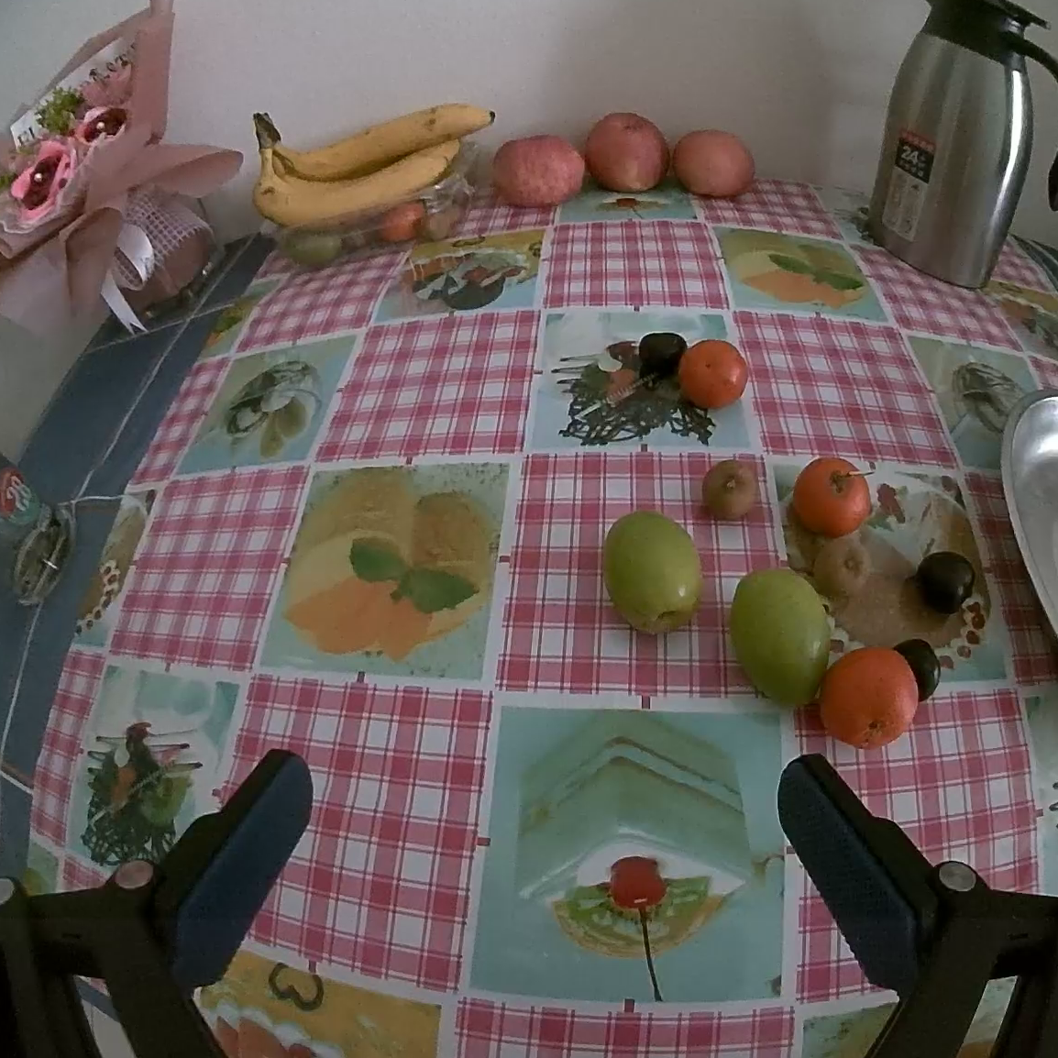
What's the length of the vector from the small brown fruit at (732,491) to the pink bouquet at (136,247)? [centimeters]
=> 52.1 centimetres
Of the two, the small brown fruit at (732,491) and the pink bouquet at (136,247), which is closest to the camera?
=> the small brown fruit
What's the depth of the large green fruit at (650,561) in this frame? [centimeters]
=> 20.9 centimetres
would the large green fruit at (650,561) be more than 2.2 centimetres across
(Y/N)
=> Y
